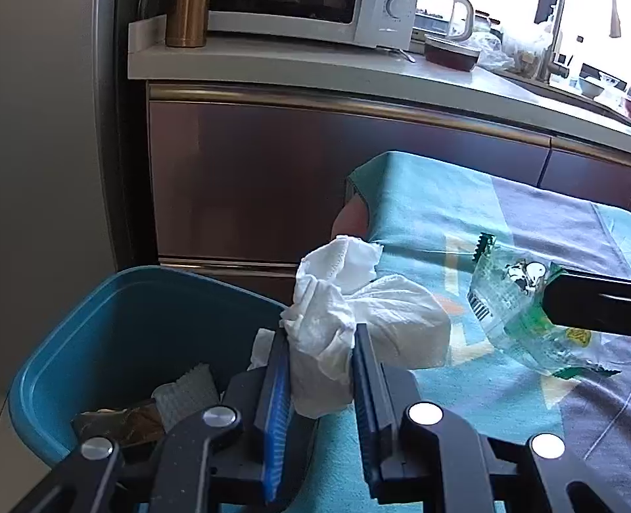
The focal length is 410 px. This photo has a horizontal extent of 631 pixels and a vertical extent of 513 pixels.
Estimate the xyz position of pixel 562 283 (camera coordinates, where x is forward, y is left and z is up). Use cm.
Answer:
(12.8, -8.9, -1.1)

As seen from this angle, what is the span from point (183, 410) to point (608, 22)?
1.32 meters

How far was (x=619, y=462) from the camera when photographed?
17.2cm

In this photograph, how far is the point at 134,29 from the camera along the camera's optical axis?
0.47 m

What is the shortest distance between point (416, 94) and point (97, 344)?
55.6cm

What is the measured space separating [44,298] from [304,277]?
0.69m

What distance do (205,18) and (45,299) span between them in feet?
1.85

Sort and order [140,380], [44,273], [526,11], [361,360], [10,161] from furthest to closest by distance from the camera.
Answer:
1. [526,11]
2. [44,273]
3. [10,161]
4. [140,380]
5. [361,360]

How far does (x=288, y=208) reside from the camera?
0.69m

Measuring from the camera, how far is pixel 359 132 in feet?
2.03

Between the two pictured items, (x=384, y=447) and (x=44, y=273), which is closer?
(x=384, y=447)

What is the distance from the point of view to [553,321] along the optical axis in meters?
0.13

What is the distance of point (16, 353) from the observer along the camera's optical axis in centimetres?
69.9

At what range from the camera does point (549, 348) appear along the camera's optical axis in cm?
13.7

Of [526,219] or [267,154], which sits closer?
[526,219]

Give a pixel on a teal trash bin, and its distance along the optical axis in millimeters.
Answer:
[106, 335], 317 millimeters

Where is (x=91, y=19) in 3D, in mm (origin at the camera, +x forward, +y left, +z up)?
(381, 279, 287)

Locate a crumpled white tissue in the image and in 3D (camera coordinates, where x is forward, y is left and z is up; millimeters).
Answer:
(350,309), at (128, -11, -17)

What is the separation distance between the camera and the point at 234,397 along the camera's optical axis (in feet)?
0.30

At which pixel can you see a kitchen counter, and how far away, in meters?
(317, 72), 0.555 meters
